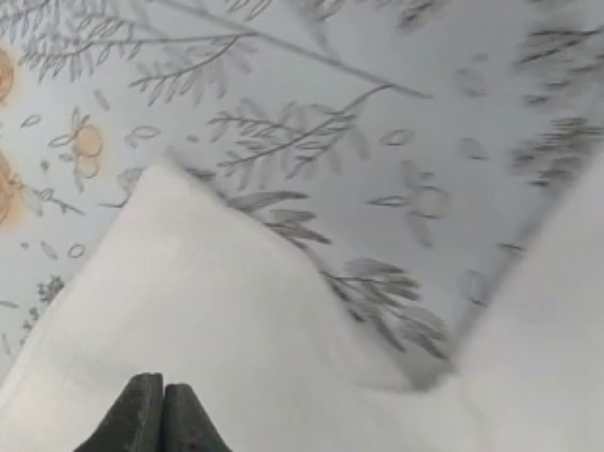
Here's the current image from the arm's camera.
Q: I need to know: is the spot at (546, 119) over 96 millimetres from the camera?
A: Yes
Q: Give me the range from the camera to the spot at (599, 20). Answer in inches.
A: Roughly 6.9 inches
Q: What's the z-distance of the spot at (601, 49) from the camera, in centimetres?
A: Roughly 17.7 centimetres
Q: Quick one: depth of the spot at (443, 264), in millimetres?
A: Roughly 200 millimetres
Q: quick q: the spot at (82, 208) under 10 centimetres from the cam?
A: No
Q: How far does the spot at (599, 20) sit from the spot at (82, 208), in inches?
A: Roughly 6.0 inches
